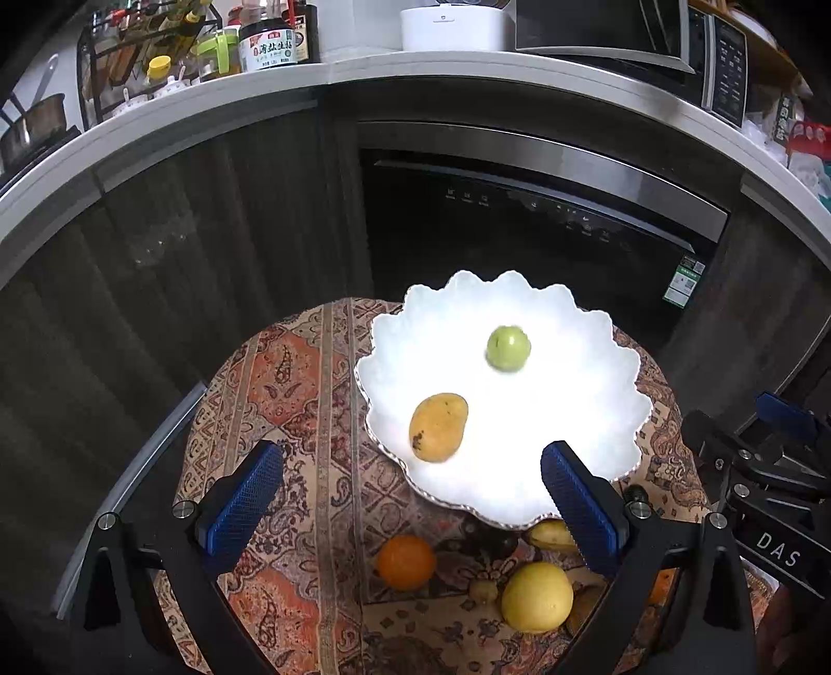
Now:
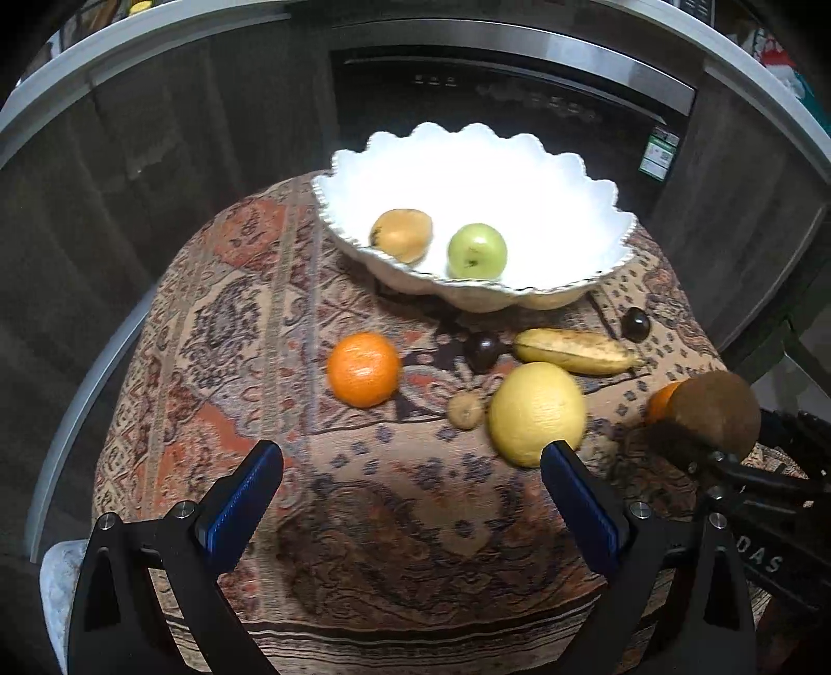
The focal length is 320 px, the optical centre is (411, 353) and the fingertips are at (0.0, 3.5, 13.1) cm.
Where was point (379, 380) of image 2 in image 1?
[419, 575]
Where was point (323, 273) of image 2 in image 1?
[363, 452]
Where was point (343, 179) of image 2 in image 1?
[382, 359]
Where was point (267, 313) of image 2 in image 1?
[314, 490]
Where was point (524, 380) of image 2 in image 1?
[529, 586]
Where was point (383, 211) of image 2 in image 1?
[422, 399]
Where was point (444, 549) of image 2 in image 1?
out of view
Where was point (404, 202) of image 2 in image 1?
[441, 384]
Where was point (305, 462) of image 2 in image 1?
[360, 623]
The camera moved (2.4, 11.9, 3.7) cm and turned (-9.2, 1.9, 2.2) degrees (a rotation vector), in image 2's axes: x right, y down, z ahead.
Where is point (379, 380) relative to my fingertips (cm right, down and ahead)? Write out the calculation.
Same point in image 1: (419, 575)
Lens distortion: too large to triangulate
Depth by eye ≈ 18.2 cm
Right of the camera = (x - centre x) * depth / focal length = (379 - 411) * 18.2 / 320 = -1.8 cm
Down from the camera = (y - centre y) * depth / focal length = (380 - 353) * 18.2 / 320 = 1.5 cm
From the fingertips = (right, down, depth) - fingertips = (-1.8, 1.5, 18.2) - (0.0, 3.5, 13.1) = (-1.8, -2.0, 5.1) cm
If I closed now, would that point be between the fingertips? no
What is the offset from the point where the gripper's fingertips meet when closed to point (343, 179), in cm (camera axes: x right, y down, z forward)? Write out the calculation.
Same point in image 1: (382, 359)
Lens distortion: too large to triangulate
Depth by eye ≈ 26.5 cm
Right of the camera ≈ -6.4 cm
Down from the camera ≈ -16.5 cm
From the fingertips = (right, down, depth) - fingertips = (-6.4, -16.5, 26.5) - (0.0, 3.5, 13.1) = (-6.4, -20.0, 13.4) cm
If I closed now, would that point be between the fingertips? no
